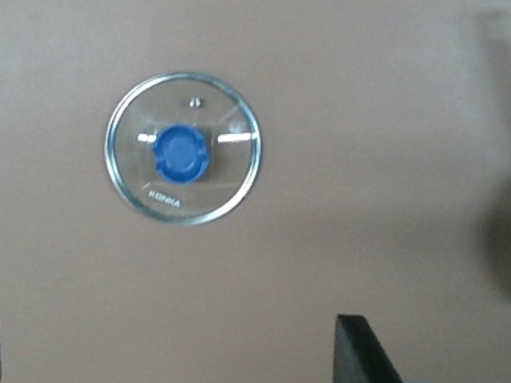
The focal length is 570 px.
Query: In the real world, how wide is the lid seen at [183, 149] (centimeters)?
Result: Roughly 17.4 cm.
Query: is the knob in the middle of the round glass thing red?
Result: no, it's blue
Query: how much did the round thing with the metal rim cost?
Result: can't tell from the photo
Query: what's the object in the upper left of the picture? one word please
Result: lid
